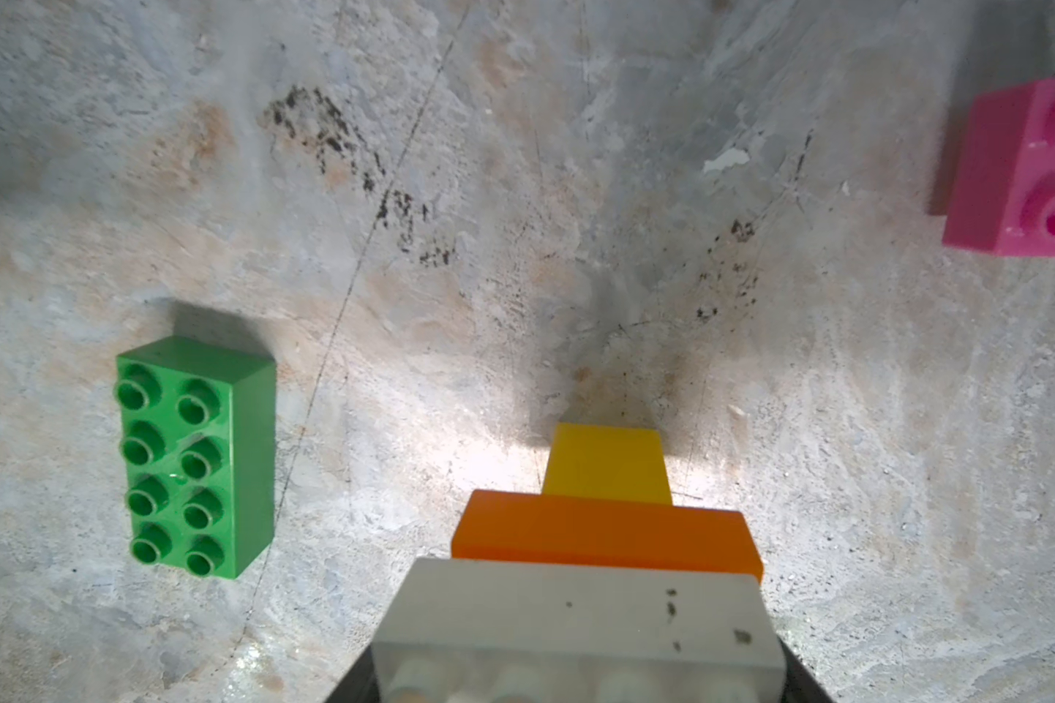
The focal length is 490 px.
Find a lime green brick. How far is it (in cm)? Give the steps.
Location: (192, 391)
Opposite edges: (192, 572), (195, 341)
Size in the image = sqrt((195 - 192)^2 + (572 - 341)^2) = 231 px
Actual size: about 6.6 cm
Depth = focal length * actual size / size in the image = 490 * 6.6 / 231 = 14.0 cm
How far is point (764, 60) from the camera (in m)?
0.12
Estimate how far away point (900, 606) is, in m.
0.17
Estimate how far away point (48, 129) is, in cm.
13.2
